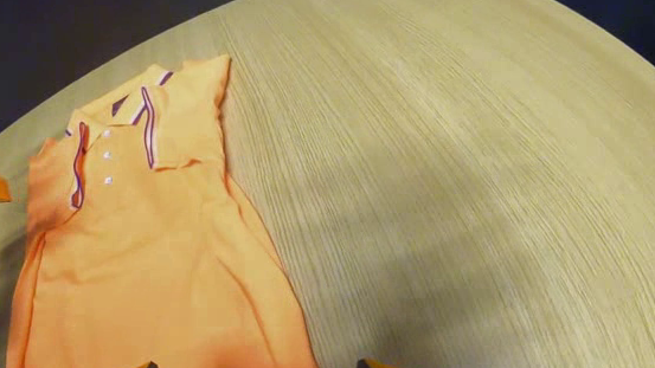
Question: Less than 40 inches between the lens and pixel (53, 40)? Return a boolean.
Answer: true

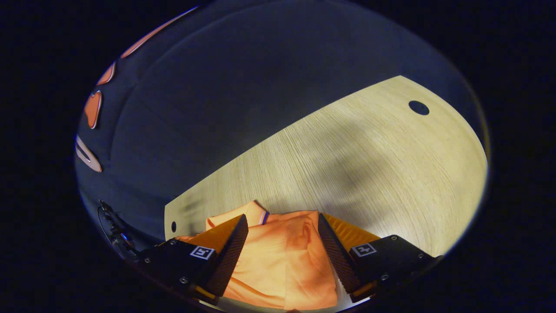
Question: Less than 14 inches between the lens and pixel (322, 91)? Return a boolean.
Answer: true

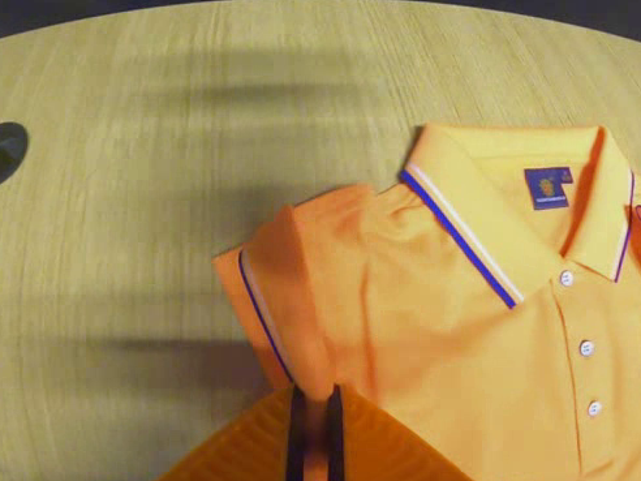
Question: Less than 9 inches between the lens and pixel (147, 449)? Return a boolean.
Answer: true

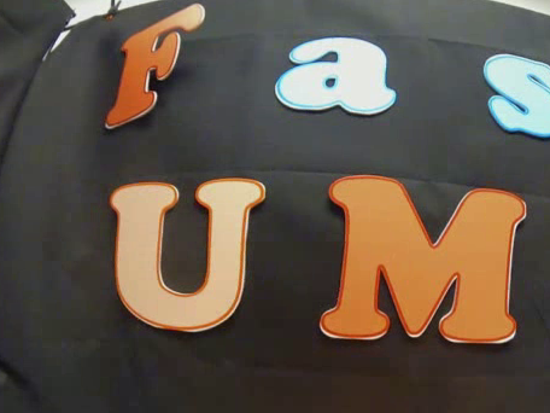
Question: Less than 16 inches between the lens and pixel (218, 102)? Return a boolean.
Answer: false

